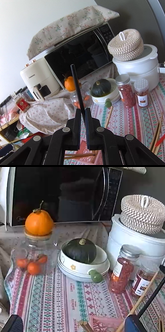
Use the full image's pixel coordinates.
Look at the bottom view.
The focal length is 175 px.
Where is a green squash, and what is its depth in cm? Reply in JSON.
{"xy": [82, 259], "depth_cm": 52.9}
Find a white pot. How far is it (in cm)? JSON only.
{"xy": [136, 242], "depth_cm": 52.5}
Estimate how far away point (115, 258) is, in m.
0.60
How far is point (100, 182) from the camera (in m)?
0.62
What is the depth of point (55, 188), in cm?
54.8
